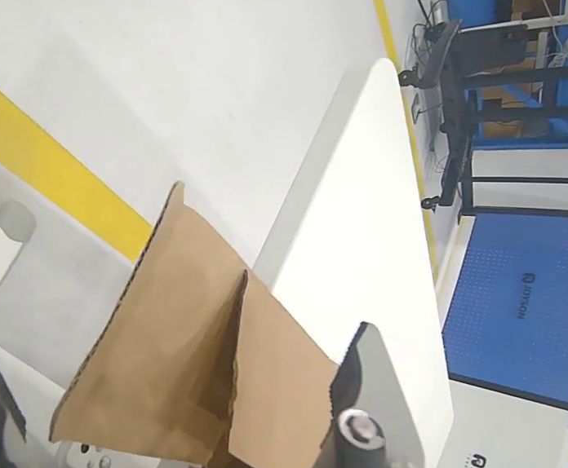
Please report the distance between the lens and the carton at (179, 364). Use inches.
approximately 5.1 in
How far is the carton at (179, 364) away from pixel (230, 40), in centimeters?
approximately 112.8 cm
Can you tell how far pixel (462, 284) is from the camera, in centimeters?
approximately 374.7 cm
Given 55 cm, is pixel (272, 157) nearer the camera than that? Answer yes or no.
no
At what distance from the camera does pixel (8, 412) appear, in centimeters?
approximately 6.9 cm
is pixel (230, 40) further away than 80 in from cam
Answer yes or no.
no
